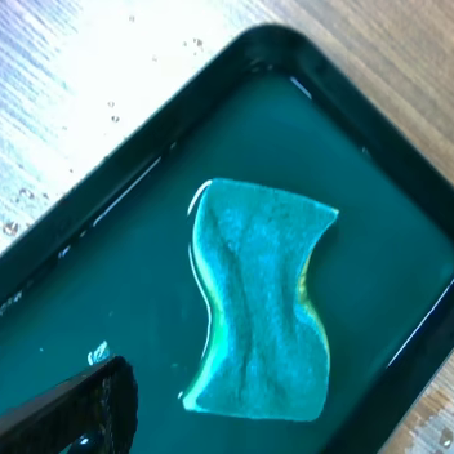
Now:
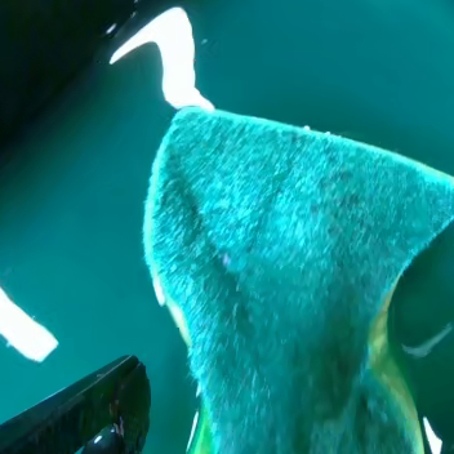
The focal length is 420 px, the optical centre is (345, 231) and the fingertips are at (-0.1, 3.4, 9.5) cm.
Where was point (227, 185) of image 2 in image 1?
[232, 211]
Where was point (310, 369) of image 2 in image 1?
[269, 290]
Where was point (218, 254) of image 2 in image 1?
[226, 242]
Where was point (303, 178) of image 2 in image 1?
[265, 207]
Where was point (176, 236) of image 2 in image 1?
[209, 233]
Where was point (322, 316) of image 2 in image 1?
[274, 267]
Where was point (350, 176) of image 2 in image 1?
[284, 205]
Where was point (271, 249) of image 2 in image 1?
[251, 238]
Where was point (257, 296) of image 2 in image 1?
[243, 260]
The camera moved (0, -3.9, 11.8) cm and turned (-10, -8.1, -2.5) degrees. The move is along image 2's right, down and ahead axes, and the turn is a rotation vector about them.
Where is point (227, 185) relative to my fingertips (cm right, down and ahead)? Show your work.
Same point in image 1: (232, 211)
Lens distortion: small
With the camera's turn undone = (232, 211) rotated by (10, 8.1, 2.5) degrees = (294, 134)
Parallax in x = 294 - 227 = 67 px
Pixels from centre = 294 - 345 = -51 px
Depth = (focal length * move right - pixels from centre * move ahead) / parallax = (420 * 0 - (-51) * 11.8) / 67 = (0 - (-601.8)) / 67 = 601.8 / 67 = 9.0 cm
Right of the camera = (x - centre x) * depth / focal length = (227 - 345) * 9.0 / 420 = -2.5 cm
Down from the camera = (y - centre y) * depth / focal length = (185 - 231) * 9.0 / 420 = -1.0 cm
From the fingertips = (right, down, depth) - fingertips = (-2.5, -1.0, 9.0) - (-0.1, 3.4, 9.5) = (-2.4, -4.4, -0.5) cm
Would the fingertips close on that exact spot? no
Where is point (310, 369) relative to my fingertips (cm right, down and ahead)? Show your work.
Same point in image 1: (269, 290)
Lens distortion: small
With the camera's turn undone = (269, 290) rotated by (10, 8.1, 2.5) degrees = (329, 214)
Parallax in y = 214 - 369 = -155 px
Pixels from centre = 214 - 231 = -17 px
Depth = (focal length * move down - pixels from centre * move ahead) / parallax = (420 * (-3.9) - (-17) * 11.8) / (-155) = (-1638 - (-200.6)) / (-155) = -1437.4 / (-155) = 9.3 cm
Right of the camera = (x - centre x) * depth / focal length = (310 - 345) * 9.3 / 420 = -0.8 cm
Down from the camera = (y - centre y) * depth / focal length = (369 - 231) * 9.3 / 420 = 3.1 cm
From the fingertips = (right, down, depth) - fingertips = (-0.8, 3.1, 9.3) - (-0.1, 3.4, 9.5) = (-0.7, -0.3, -0.2) cm
Would the fingertips close on that exact spot? yes
